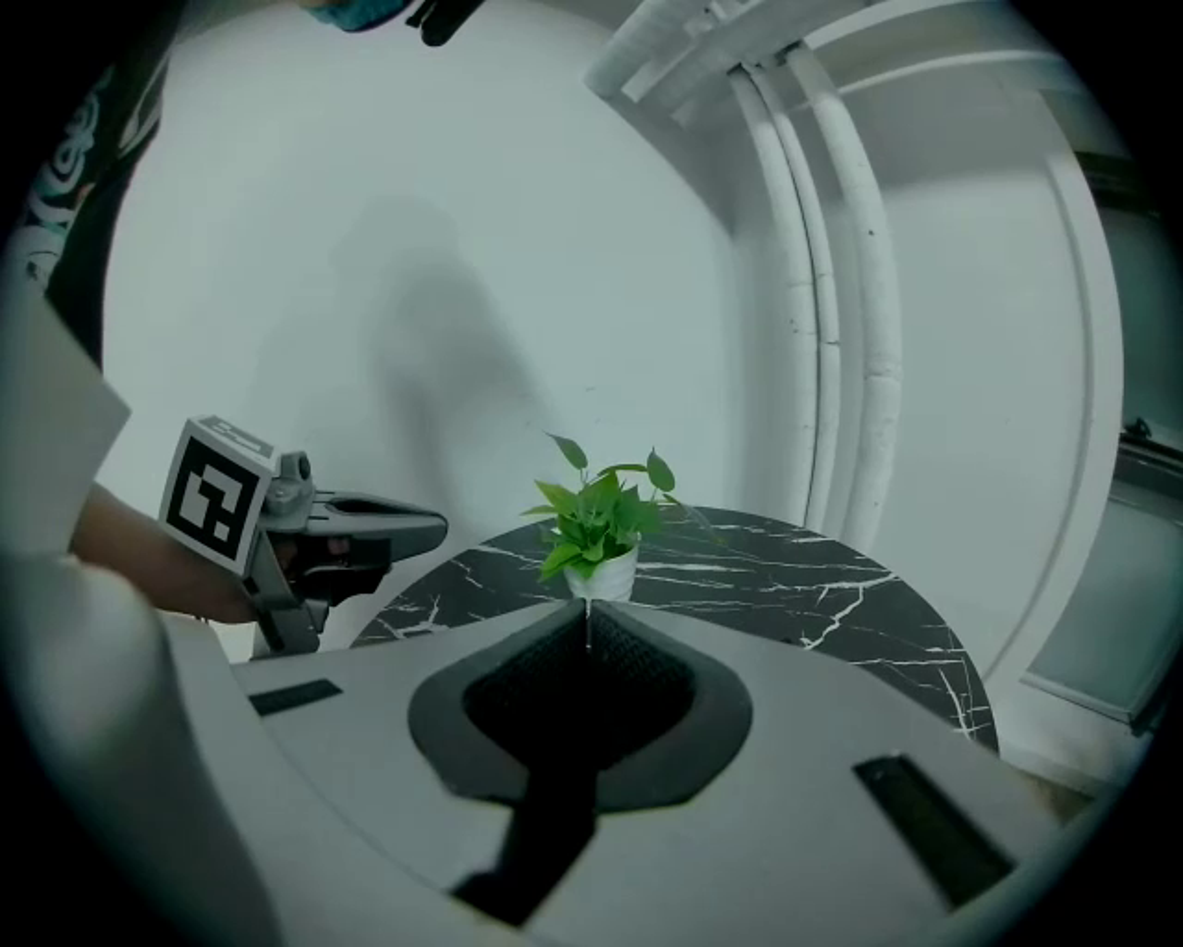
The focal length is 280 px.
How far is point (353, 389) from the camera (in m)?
0.409
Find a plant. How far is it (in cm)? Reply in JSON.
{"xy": [601, 520], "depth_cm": 31.3}
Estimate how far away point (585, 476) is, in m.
0.673
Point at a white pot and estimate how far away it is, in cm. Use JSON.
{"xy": [614, 578], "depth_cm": 31.4}
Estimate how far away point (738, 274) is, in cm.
79.7
